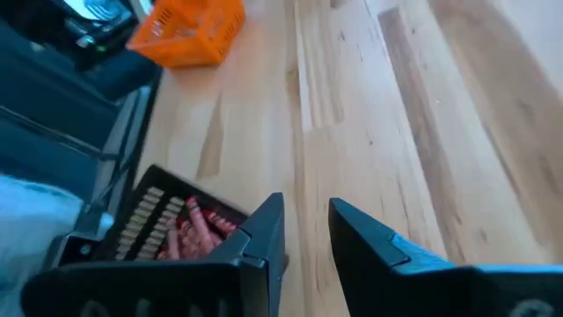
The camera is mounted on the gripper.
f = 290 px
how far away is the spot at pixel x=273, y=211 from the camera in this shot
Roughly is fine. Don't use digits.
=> eighty-eight millimetres
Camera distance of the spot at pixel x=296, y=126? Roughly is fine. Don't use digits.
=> two hundred sixty-nine millimetres
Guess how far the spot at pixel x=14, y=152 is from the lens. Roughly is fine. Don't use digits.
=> one thousand five hundred eighty-three millimetres
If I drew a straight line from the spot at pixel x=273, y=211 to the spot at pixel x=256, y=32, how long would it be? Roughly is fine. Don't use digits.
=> three hundred forty-two millimetres
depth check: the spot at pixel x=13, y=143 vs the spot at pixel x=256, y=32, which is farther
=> the spot at pixel x=13, y=143
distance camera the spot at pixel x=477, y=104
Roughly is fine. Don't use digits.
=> two hundred one millimetres
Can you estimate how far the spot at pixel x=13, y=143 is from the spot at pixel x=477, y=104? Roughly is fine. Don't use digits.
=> two thousand one hundred eighty-four millimetres
